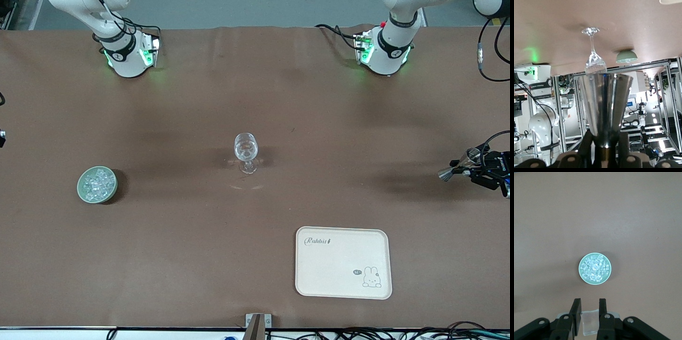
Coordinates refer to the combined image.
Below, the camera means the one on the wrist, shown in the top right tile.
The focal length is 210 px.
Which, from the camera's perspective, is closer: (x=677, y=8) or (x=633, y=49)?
(x=677, y=8)

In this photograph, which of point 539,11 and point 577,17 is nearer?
point 539,11

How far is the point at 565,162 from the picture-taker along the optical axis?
0.392 feet

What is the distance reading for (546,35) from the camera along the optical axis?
2.442 ft

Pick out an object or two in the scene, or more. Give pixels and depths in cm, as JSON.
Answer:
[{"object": "steel jigger", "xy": [605, 100], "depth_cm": 14.3}]

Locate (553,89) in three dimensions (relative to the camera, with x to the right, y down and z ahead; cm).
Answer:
(-28.3, 3.4, 135.7)

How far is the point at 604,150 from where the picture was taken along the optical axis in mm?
143

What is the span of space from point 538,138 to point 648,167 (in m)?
1.22

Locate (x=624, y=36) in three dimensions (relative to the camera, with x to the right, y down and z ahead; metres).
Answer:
(0.119, -0.207, 0.891)

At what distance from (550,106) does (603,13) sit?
0.83 meters

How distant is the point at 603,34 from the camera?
32.03 inches

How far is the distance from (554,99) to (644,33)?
0.73 metres

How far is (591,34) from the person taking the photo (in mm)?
779

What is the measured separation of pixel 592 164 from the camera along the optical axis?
14.5cm

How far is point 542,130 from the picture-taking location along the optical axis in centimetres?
121.4

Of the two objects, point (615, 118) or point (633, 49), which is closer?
point (615, 118)

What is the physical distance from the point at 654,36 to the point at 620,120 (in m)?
0.87

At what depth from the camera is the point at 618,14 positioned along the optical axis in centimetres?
61.7
